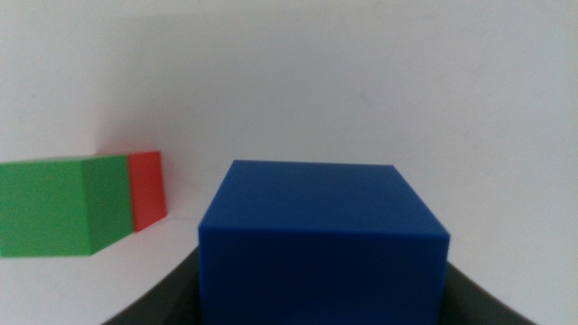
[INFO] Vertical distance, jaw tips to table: 17.0 cm.
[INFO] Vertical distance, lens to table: 28.7 cm.
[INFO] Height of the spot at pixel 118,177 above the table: 6.5 cm.
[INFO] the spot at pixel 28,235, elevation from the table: 10.4 cm.
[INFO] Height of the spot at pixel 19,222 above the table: 10.4 cm.
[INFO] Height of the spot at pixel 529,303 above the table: 0.0 cm.
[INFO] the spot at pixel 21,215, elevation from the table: 10.4 cm.
